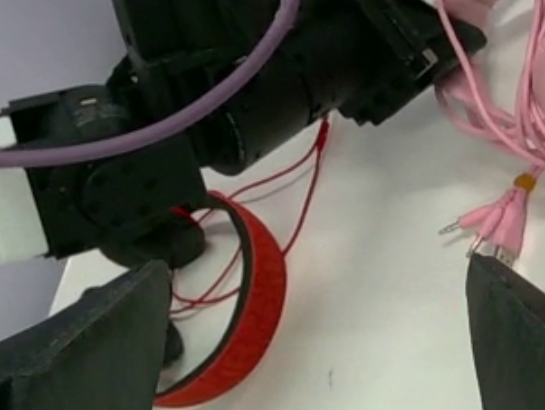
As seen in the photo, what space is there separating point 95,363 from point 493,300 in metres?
0.067

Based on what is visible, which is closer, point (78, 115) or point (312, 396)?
point (78, 115)

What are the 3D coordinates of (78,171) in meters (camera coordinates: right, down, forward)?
(-0.083, -0.015, 0.319)

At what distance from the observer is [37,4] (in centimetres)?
89.5

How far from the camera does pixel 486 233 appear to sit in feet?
1.350

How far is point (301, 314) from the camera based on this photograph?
0.507 meters

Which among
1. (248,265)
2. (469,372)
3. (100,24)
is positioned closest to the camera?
(469,372)

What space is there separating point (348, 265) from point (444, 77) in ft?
0.479

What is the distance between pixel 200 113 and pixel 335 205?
229 mm

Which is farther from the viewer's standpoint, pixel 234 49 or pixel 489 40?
pixel 489 40

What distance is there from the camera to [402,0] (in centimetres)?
41.9

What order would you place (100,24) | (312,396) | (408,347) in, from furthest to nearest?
(100,24) → (312,396) → (408,347)

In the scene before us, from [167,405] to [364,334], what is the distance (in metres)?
0.161

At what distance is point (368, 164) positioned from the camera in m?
0.521

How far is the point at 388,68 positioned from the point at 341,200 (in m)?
0.150

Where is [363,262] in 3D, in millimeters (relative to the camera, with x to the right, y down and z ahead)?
(62, 38, 485)

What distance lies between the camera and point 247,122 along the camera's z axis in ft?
1.123

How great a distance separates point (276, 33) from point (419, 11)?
139mm

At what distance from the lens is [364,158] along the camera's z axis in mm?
527

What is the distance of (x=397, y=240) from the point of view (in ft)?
1.538

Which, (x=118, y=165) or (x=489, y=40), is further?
(x=489, y=40)

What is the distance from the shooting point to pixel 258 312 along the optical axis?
50.3cm

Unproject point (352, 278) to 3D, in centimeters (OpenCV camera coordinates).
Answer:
(5.5, 5.0, 48.5)
